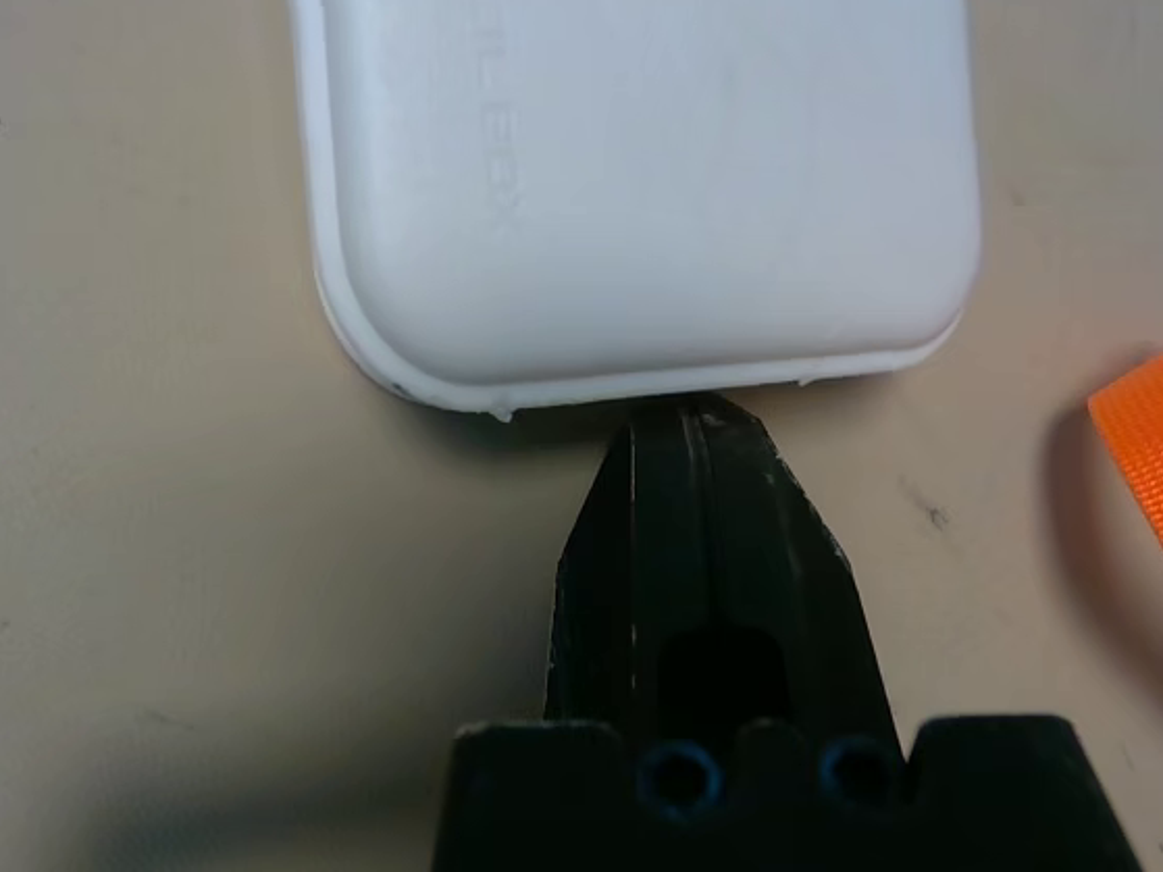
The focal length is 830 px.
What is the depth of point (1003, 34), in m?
0.15
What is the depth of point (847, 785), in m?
0.06
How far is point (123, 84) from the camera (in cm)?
10.4
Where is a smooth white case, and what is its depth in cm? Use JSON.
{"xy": [637, 123], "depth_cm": 9.4}
